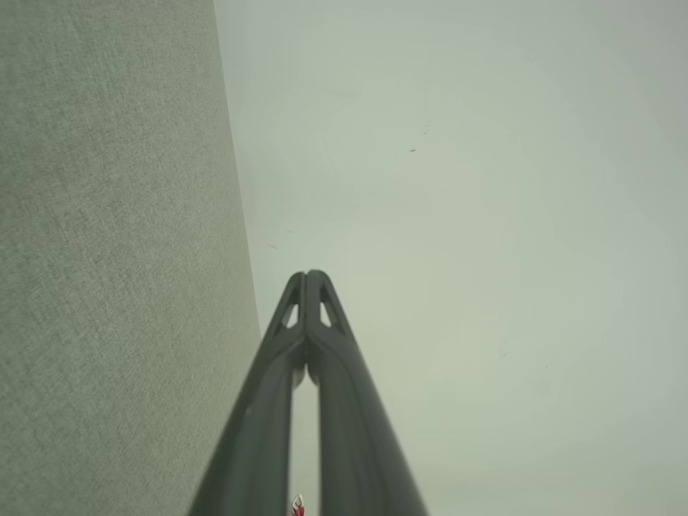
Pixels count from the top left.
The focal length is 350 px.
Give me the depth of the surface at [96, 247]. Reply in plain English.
From the lens, the surface at [96, 247] is about 172 mm away.
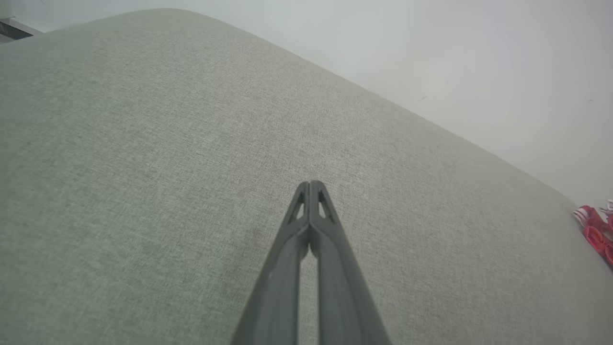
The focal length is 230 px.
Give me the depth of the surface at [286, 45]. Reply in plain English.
From the lens, the surface at [286, 45] is about 575 mm away.
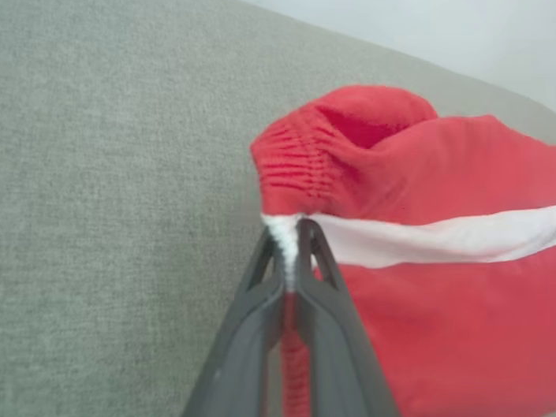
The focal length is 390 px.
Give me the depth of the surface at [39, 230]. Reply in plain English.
From the lens, the surface at [39, 230] is about 145 mm away.
